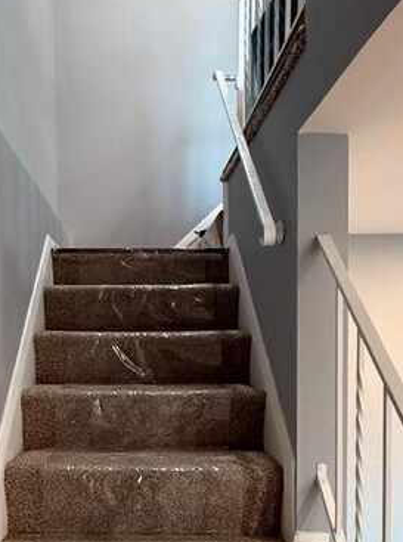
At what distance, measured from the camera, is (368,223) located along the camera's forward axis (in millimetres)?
2758

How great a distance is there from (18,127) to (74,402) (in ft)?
3.49

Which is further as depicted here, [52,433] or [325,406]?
[52,433]

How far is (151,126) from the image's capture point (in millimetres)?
3493

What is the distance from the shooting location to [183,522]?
1.52 meters

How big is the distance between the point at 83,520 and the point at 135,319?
0.93 m

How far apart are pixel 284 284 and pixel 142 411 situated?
0.56 m

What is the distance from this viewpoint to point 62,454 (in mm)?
1667

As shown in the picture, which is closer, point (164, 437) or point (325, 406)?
point (325, 406)

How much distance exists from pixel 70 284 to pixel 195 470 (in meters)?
1.22

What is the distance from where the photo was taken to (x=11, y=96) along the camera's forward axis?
7.00 feet

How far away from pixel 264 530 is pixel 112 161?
2372mm

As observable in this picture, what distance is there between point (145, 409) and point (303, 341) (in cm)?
56

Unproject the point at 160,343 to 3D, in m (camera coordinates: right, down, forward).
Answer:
(-0.15, 0.26, 2.06)

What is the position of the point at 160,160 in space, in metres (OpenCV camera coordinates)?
(-0.25, -0.59, 3.49)

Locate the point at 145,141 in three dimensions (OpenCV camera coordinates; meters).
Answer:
(-0.33, -0.69, 3.48)

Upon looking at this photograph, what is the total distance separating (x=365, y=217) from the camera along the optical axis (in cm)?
263

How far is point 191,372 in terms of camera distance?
6.75 feet

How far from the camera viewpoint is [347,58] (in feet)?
4.00

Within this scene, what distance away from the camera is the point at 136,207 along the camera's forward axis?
3.44 m
